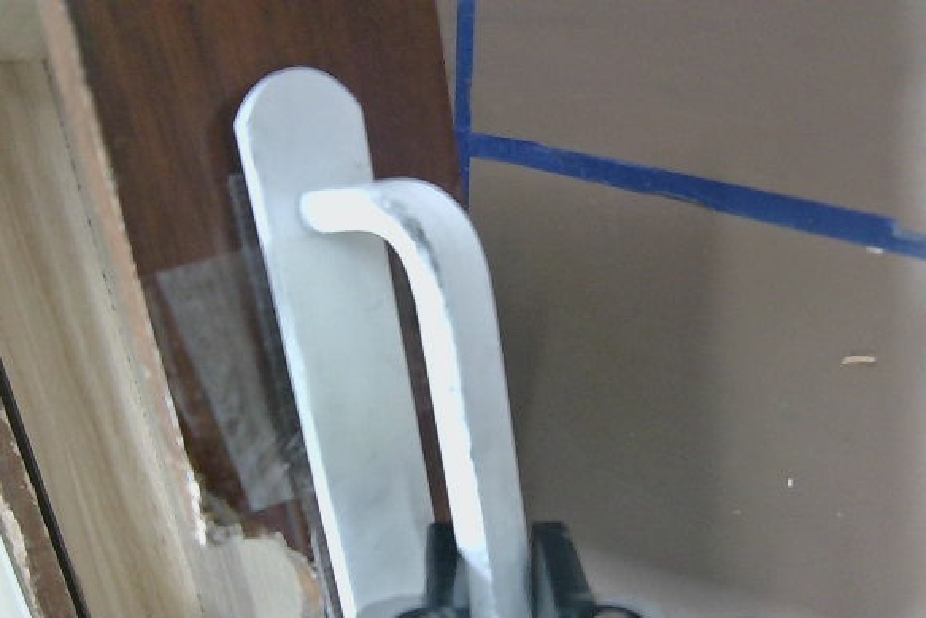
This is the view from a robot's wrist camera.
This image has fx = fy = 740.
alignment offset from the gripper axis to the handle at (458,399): left: 1 centimeter, up: 4 centimeters
